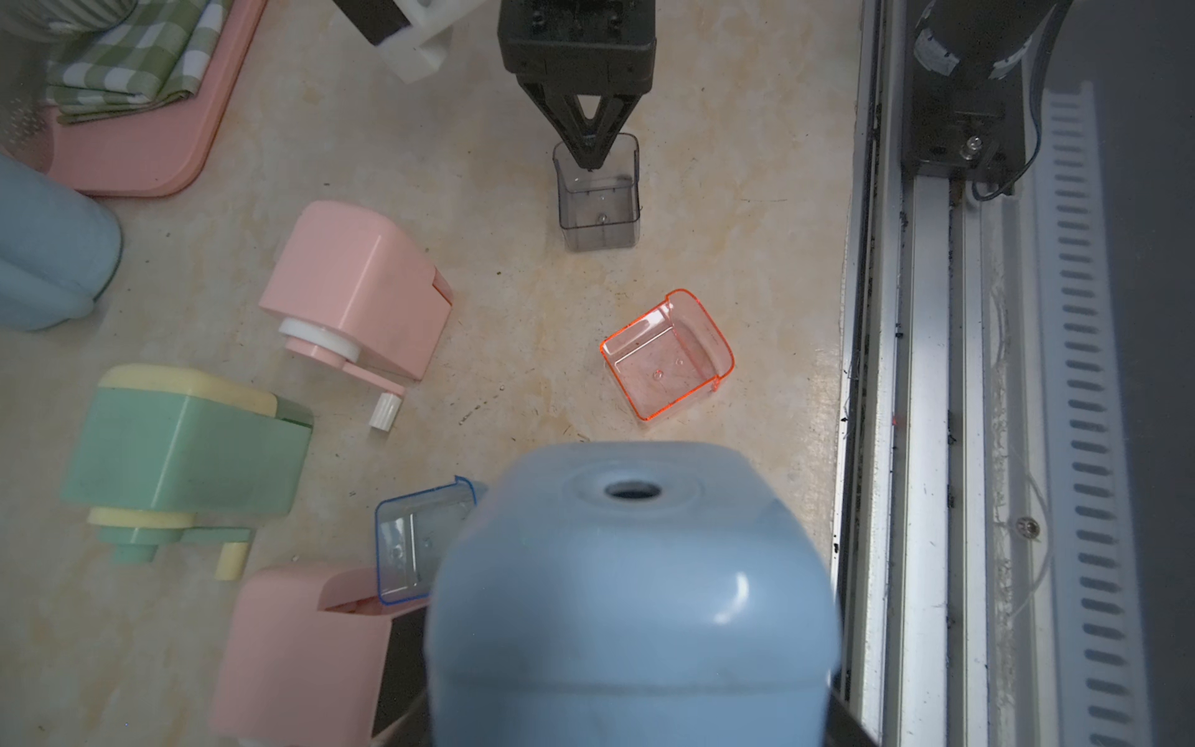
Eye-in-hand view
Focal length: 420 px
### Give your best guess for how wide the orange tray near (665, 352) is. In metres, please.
0.068 m.

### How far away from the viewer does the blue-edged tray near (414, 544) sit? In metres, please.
0.230 m.

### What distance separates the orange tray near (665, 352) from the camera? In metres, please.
0.252 m.

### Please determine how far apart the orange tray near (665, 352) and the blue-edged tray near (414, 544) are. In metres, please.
0.175 m.

